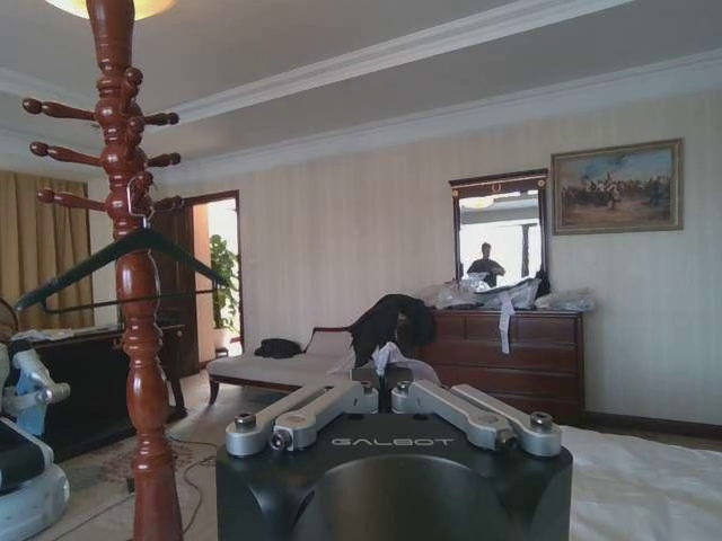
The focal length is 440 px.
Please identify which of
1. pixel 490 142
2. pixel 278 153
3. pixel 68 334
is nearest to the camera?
pixel 68 334

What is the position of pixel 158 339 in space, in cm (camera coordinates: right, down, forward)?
(-39.5, 13.3, 88.1)

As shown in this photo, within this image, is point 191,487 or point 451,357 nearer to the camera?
point 191,487

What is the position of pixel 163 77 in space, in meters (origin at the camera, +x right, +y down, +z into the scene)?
(-1.403, -1.432, 3.187)

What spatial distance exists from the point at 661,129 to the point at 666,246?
0.806 metres

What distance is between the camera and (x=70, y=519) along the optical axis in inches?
86.55

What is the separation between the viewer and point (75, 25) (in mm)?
2449

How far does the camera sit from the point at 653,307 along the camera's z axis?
304.8cm

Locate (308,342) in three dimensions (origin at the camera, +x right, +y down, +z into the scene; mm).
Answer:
(-473, 683, 4415)

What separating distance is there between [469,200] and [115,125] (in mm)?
3056

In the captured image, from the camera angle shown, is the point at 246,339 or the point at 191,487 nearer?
the point at 191,487

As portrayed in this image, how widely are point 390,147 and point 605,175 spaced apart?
1.739 meters

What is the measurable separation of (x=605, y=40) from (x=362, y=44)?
146.2 cm

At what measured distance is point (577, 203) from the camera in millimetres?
3243

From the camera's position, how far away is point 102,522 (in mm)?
2157

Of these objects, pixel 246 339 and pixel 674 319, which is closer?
pixel 674 319

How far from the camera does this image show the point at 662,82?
117.67 inches

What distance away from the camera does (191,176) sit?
5.202m

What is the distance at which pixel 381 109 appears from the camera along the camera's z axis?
3.659 metres

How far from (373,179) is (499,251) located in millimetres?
1315

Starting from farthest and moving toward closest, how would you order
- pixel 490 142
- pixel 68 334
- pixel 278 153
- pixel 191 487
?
pixel 278 153
pixel 490 142
pixel 68 334
pixel 191 487

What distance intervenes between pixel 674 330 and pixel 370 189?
101.68 inches

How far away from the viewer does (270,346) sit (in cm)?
435.0
